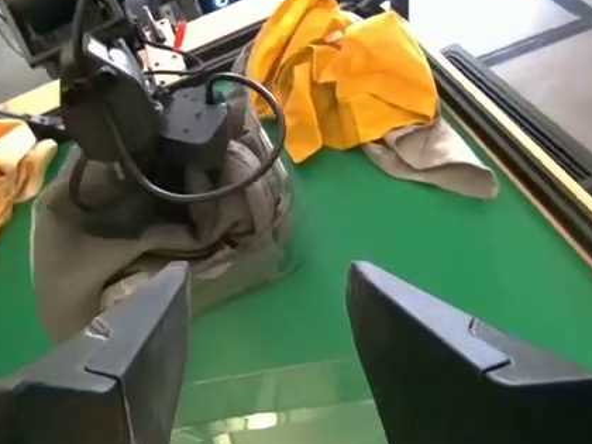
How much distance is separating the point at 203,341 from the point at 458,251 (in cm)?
26.7

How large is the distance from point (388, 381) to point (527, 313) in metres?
0.387

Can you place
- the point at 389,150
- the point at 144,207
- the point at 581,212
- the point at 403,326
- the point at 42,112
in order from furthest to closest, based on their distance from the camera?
the point at 42,112, the point at 389,150, the point at 581,212, the point at 144,207, the point at 403,326

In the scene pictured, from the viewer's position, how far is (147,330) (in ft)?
0.224

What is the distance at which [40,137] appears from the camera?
642 millimetres

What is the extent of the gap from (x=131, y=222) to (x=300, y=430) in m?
0.229

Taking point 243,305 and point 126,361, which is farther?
point 243,305

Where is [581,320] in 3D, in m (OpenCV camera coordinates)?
(0.237, 0.082, 0.418)

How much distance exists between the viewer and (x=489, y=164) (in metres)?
0.520

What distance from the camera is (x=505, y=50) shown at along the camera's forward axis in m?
1.892

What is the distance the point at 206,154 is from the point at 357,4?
0.468 m

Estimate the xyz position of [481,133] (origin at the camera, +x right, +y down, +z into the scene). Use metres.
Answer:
(0.204, -0.100, 0.539)

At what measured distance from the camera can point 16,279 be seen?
1.794 ft

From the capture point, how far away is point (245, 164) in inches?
15.68

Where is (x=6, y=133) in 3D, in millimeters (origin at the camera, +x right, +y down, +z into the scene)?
(-414, -127, 603)

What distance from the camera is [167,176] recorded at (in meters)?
0.382

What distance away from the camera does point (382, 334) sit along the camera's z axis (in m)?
0.092

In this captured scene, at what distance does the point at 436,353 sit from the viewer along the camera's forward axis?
0.075 meters

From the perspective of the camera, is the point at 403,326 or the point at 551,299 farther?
the point at 551,299

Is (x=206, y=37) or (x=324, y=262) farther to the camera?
(x=206, y=37)

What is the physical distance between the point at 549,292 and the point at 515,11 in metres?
1.961

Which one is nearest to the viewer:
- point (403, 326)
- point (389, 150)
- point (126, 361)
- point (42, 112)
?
point (126, 361)

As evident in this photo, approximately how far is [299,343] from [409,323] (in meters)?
0.374
